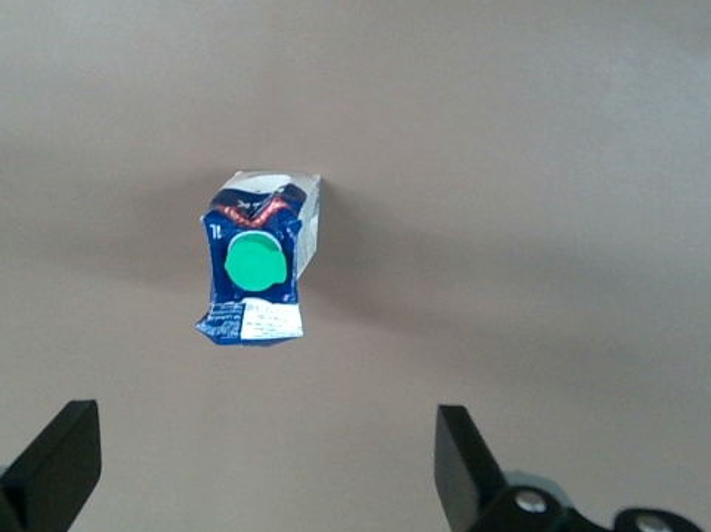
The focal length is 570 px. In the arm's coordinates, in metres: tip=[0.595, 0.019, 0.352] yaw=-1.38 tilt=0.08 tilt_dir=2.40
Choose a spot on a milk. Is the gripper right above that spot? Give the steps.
Milk: pixel (256, 260)
Spot straight below the gripper: (319, 219)
Gap right in the picture: about -0.028 m
Gap up in the picture: about 0.006 m, after correcting for the viewing angle (in raw pixels, the point is below the landing spot)
Picture right, in the arm's axes = (cos(yaw), sin(yaw)) = (cos(-1.38), sin(-1.38)) = (0.190, -0.982)
Picture up, in the arm's axes = (-sin(yaw), cos(yaw)) = (0.982, 0.190)
Move = gap right * picture right + gap up * picture up = -0.028 * (0.190, -0.982) + 0.006 * (0.982, 0.190) = (0.001, 0.029) m
New position = tip + move = (0.595, 0.019) + (0.001, 0.029) = (0.596, 0.048) m
Length of the move = sqrt(0.001^2 + 0.029^2) = 0.029 m
Lined up (within 0.02 m)? 0.029 >= 0.02, so no
